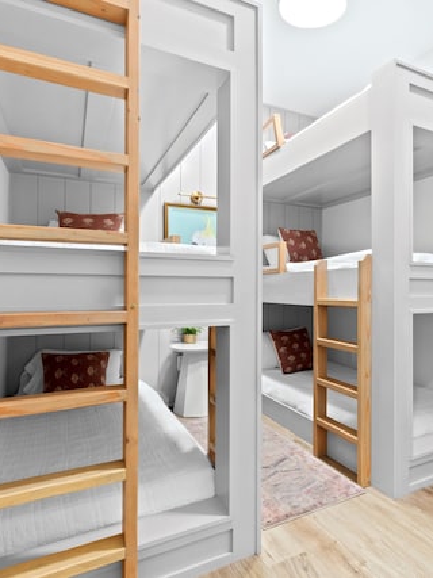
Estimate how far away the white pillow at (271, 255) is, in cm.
307.6
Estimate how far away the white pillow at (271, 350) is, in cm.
372.9
